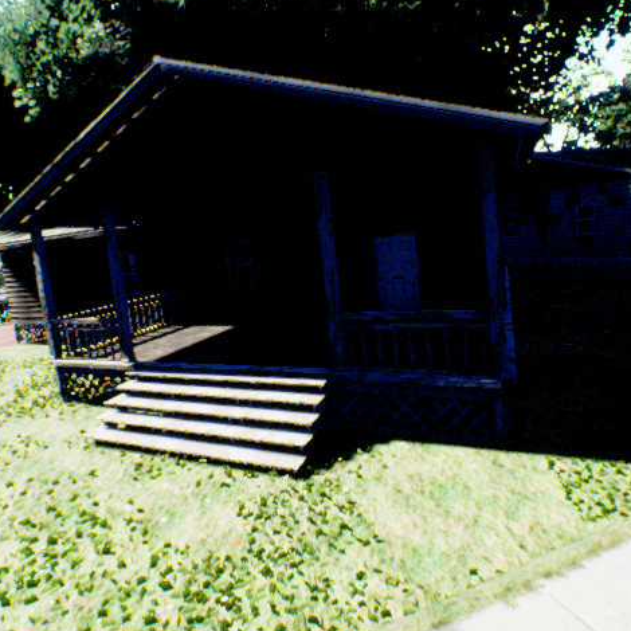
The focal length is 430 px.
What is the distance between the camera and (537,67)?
25077 millimetres

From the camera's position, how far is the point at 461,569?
454 cm

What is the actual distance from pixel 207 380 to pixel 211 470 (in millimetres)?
2336

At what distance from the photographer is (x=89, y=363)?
9.79 m

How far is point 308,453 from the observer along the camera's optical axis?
6.70 m

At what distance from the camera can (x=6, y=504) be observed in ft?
20.4

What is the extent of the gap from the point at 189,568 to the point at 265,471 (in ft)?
6.34

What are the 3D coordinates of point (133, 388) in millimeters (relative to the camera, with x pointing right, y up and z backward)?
(-3660, -1443, -8589)

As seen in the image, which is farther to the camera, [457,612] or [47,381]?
[47,381]

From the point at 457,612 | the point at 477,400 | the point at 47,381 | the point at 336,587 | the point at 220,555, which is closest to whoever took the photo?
the point at 457,612

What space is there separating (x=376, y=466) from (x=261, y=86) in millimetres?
5987

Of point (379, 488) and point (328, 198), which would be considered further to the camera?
point (328, 198)

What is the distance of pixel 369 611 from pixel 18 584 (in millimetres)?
3721

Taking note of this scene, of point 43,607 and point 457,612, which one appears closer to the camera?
point 457,612

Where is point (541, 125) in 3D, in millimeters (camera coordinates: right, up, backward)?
(2721, 2305, -5154)

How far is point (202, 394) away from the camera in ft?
25.9

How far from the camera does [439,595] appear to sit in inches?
168

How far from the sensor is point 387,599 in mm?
4199

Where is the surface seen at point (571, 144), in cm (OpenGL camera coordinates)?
(3908, 2643, -6598)

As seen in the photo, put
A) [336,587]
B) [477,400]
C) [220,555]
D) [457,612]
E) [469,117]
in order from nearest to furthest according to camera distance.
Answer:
[457,612] < [336,587] < [220,555] < [469,117] < [477,400]

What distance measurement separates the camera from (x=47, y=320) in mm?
10274

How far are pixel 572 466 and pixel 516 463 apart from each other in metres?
0.68

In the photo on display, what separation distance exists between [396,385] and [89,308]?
46.6 ft
